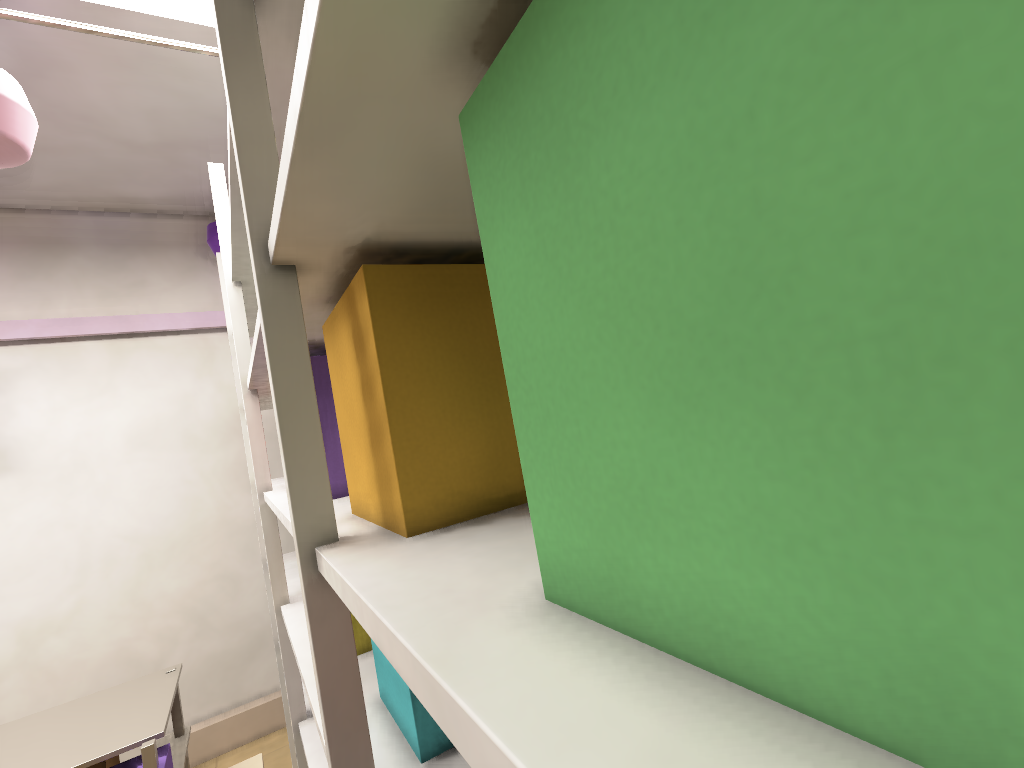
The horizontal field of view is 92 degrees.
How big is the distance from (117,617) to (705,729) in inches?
140.33

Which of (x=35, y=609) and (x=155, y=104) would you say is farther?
(x=35, y=609)

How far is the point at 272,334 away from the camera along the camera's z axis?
25.05 inches

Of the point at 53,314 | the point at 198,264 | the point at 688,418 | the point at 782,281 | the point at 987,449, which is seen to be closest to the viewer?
the point at 987,449

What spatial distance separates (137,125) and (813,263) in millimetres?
3009

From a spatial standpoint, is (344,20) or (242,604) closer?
(344,20)

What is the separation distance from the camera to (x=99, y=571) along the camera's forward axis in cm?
269.6

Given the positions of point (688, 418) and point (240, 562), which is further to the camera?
point (240, 562)

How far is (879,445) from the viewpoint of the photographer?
14.6 cm

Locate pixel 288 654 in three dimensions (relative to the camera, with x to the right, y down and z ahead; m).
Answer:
(-0.778, 0.942, 1.719)

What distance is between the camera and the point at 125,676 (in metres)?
2.689

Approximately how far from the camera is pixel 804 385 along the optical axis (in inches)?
6.38

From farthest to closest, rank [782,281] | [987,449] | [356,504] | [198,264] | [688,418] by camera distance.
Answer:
[198,264]
[356,504]
[688,418]
[782,281]
[987,449]

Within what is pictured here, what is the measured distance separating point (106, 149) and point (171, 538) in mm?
2088

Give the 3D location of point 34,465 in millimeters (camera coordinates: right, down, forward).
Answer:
(-2540, 434, 2627)

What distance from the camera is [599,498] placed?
0.860 feet

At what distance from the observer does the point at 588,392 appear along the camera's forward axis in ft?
0.849

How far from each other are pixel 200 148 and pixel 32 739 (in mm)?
2489

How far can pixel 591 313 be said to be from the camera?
249mm

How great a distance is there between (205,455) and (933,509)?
11.517ft

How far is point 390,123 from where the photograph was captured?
0.397 m

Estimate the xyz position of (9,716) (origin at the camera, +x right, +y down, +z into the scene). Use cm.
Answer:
(-250.0, 165.5, 245.7)

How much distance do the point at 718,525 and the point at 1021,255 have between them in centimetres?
12.6
